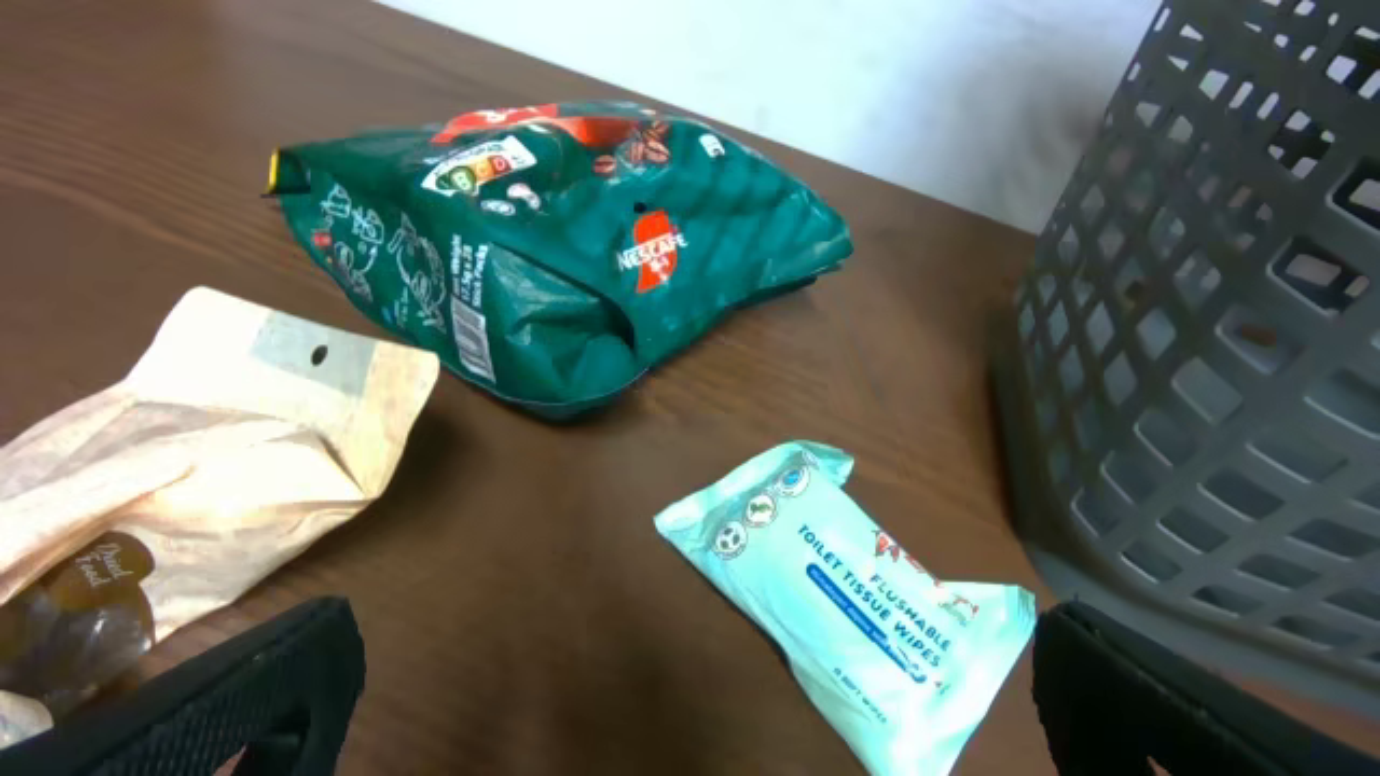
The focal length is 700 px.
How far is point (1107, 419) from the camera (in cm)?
26.7
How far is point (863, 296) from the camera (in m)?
0.45
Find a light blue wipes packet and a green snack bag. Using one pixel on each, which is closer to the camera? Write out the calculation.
Light blue wipes packet: pixel (902, 643), depth ~ 22.0 cm
Green snack bag: pixel (544, 236), depth ~ 27.3 cm
Comparison: 22.0 < 27.3
Closer: light blue wipes packet
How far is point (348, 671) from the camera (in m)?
0.09
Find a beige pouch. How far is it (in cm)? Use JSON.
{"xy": [188, 475], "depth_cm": 19.2}
